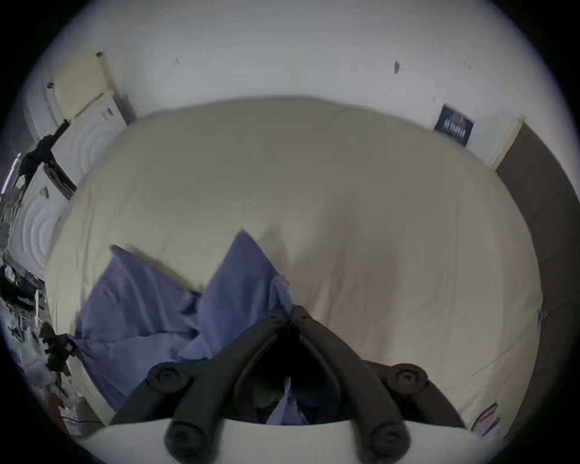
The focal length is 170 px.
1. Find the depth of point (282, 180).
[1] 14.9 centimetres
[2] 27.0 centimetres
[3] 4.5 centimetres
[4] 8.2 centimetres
2
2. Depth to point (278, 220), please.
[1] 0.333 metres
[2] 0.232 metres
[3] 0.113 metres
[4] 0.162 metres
2
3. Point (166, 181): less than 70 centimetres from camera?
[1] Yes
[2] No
1
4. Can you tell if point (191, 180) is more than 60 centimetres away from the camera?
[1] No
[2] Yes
1
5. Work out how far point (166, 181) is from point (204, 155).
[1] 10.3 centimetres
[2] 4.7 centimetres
1
